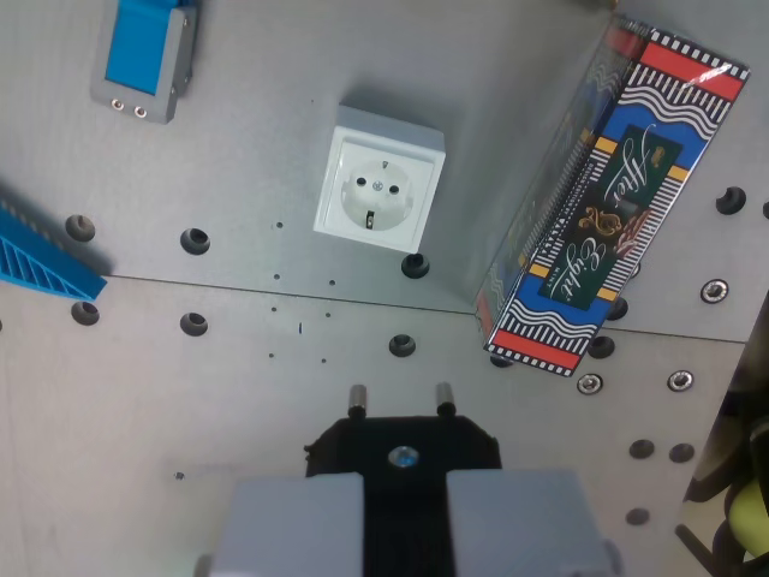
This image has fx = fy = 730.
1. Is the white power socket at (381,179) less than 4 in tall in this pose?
Yes
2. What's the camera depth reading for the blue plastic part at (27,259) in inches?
17.1 in
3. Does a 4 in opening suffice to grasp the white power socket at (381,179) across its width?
Yes
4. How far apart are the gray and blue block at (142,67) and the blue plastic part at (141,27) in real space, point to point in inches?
0.8 in
